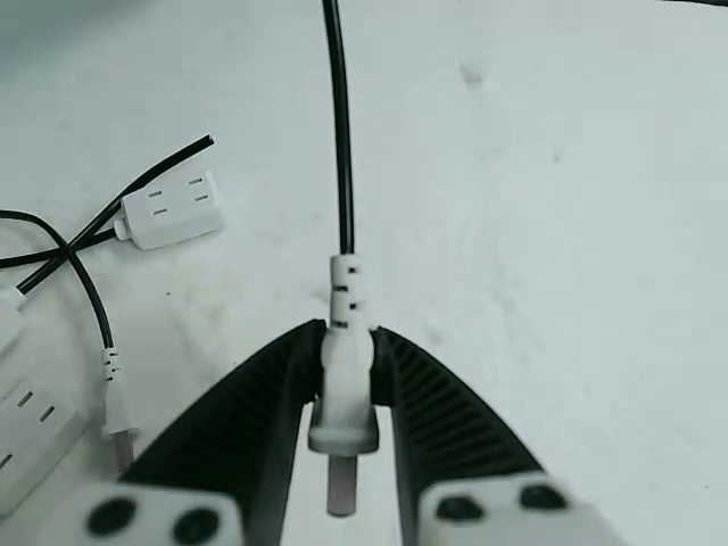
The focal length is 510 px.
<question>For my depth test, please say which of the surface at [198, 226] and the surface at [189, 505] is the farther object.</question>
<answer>I'd go with the surface at [198, 226].</answer>
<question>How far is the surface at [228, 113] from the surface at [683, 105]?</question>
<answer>Roughly 32.2 cm in a straight line.</answer>
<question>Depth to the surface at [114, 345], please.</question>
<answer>Its depth is about 24.7 cm.</answer>
